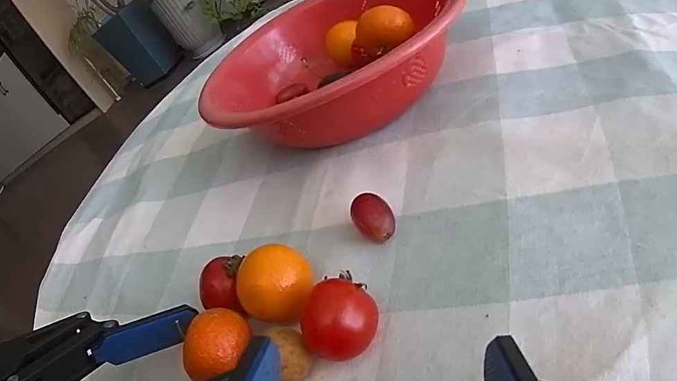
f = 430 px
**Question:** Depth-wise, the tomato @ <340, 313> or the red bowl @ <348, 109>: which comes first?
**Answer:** It's the tomato.

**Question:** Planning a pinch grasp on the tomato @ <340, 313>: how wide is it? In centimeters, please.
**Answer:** Looks like 3.2 cm.

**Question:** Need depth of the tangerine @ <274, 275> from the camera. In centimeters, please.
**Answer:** I'd estimate 18.7 cm.

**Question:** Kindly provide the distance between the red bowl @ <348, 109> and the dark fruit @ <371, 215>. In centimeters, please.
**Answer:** Approximately 6.4 cm.

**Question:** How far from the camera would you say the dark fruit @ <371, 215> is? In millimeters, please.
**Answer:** It's about 203 mm away.

